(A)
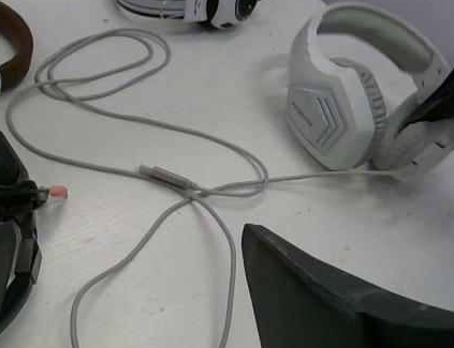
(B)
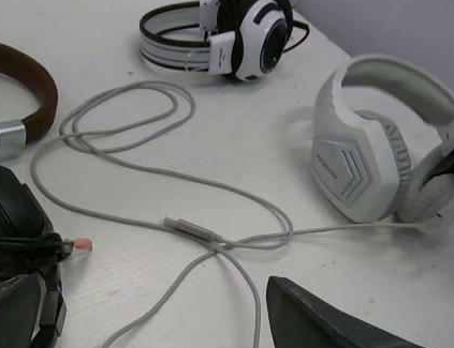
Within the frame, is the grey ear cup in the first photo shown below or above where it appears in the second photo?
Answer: above
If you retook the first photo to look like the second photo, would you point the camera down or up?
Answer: up
